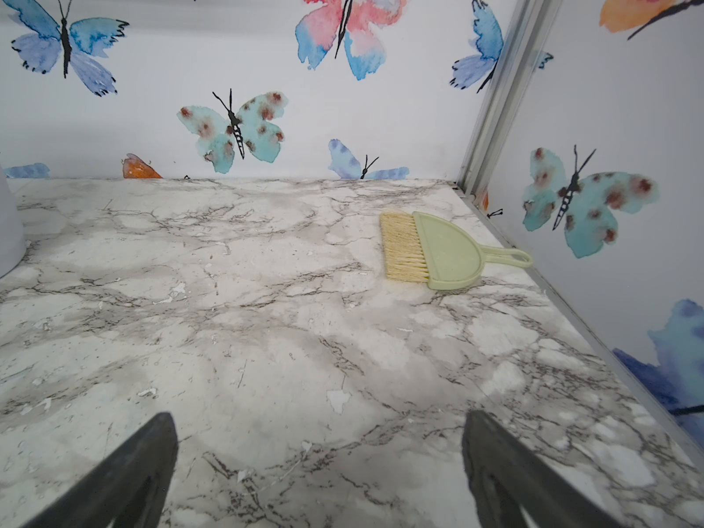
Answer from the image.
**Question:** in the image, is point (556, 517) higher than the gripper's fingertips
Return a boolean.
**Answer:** False.

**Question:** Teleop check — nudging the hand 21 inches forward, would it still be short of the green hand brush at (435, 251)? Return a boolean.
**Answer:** false

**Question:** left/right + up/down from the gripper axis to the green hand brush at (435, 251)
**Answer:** It's 12.9 centimetres right and 4.4 centimetres down in the gripper's frame.

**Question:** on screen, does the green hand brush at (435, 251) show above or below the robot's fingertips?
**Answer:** The green hand brush at (435, 251) appears above the robot's fingertips in the picture.

